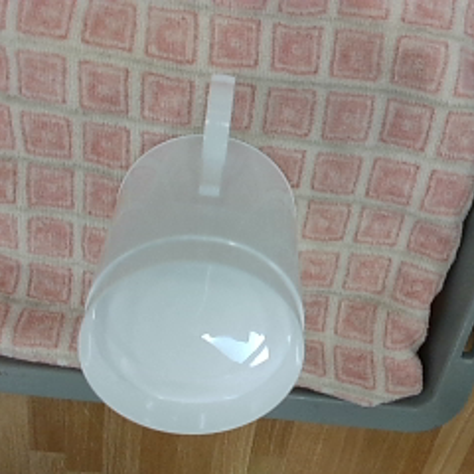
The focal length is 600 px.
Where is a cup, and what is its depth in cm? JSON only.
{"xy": [192, 342], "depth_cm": 18.2}
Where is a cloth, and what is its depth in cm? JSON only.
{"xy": [372, 97], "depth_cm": 22.4}
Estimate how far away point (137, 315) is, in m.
0.175
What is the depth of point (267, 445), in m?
0.453
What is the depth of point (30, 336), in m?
0.247
